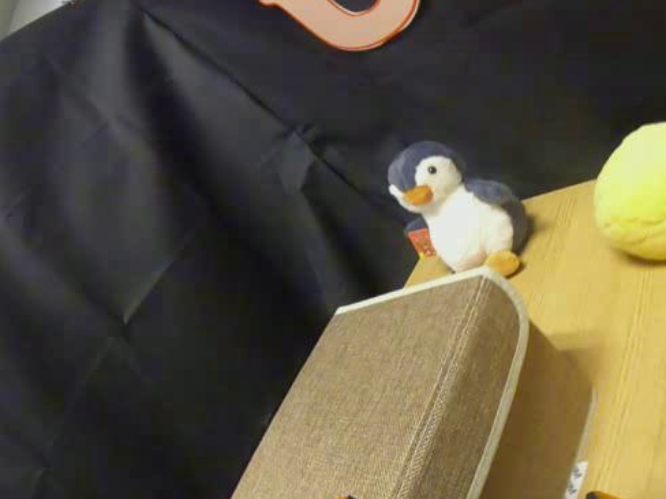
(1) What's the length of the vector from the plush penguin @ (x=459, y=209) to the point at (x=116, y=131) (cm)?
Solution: About 86.4 centimeters.
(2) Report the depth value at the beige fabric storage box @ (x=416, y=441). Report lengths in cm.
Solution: Maybe 21.2 centimeters.
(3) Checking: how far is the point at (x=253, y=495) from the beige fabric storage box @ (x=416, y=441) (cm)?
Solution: Roughly 17.1 centimeters in a straight line.
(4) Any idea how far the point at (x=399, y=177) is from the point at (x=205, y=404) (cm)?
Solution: It comes to 66.8 centimeters.
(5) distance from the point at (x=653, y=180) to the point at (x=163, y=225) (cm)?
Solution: It's about 92.7 centimeters.
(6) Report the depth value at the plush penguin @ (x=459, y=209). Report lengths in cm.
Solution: Around 56.5 centimeters.
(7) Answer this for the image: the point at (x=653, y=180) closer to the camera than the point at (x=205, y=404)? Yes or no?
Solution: yes
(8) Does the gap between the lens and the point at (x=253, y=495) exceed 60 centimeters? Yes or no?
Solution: no
